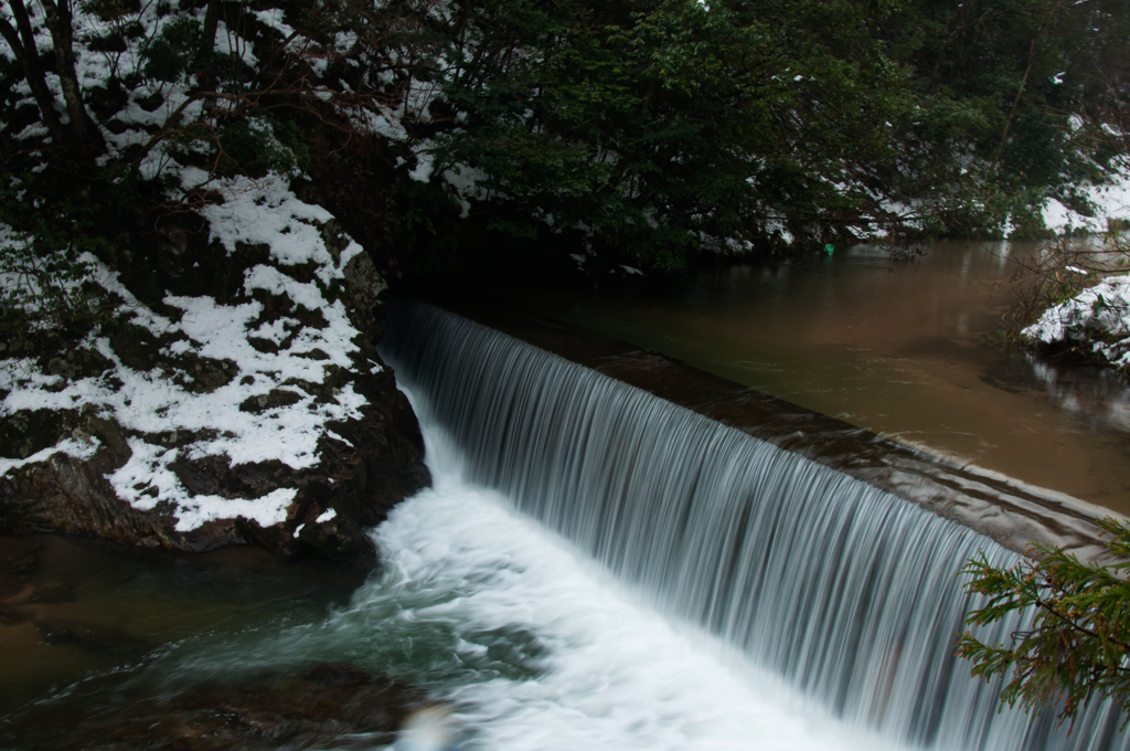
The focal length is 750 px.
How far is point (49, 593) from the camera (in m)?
6.04
